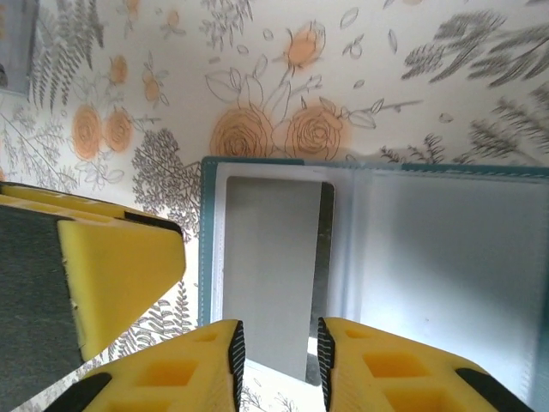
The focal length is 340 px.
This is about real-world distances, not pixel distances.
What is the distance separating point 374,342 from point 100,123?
23.5 cm

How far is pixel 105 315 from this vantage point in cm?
8.3

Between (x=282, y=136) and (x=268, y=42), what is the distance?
4.5 centimetres

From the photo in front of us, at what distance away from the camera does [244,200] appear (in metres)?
0.158

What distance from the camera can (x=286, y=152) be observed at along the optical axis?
0.155m

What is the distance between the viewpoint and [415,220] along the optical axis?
124mm

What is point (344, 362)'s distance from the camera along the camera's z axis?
0.065 meters

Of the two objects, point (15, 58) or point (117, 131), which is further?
point (15, 58)

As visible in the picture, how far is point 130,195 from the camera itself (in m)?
0.222

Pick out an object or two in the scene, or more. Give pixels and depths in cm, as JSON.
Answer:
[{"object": "pale grey credit card", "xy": [270, 266], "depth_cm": 15.5}]

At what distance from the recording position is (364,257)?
0.132m

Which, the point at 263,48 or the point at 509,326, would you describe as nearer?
the point at 509,326

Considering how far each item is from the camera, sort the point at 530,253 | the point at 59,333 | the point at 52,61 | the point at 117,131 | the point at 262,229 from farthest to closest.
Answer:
the point at 52,61 > the point at 117,131 > the point at 262,229 > the point at 530,253 > the point at 59,333

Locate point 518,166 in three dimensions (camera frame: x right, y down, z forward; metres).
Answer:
(0.079, -0.013, 0.108)

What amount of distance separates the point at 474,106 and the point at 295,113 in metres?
0.071

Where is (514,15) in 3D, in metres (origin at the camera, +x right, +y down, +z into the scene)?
(0.076, -0.061, 0.106)

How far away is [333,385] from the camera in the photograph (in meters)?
0.075

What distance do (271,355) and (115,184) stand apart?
15.6 centimetres
